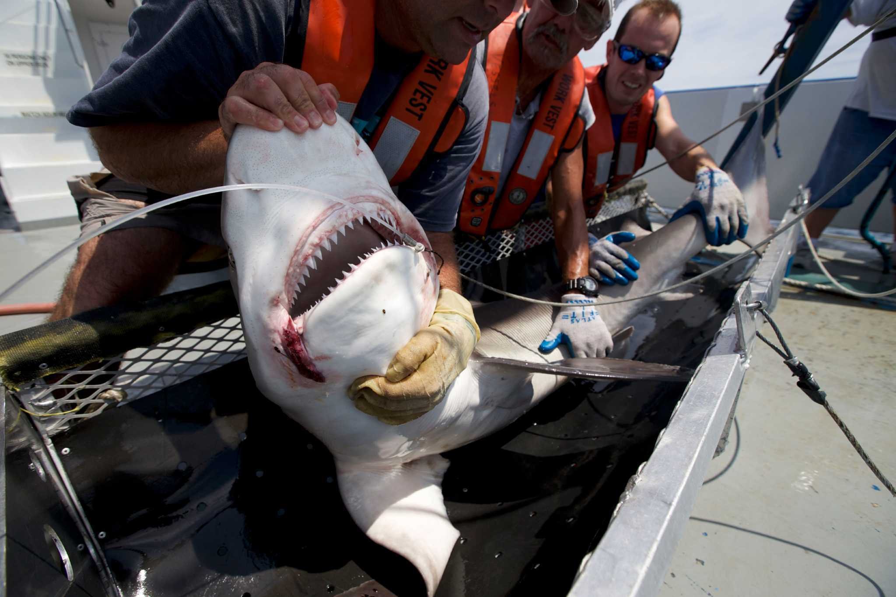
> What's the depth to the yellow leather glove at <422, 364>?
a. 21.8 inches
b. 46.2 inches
a.
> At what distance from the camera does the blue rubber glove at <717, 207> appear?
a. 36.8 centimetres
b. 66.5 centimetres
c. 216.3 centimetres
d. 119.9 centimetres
d.
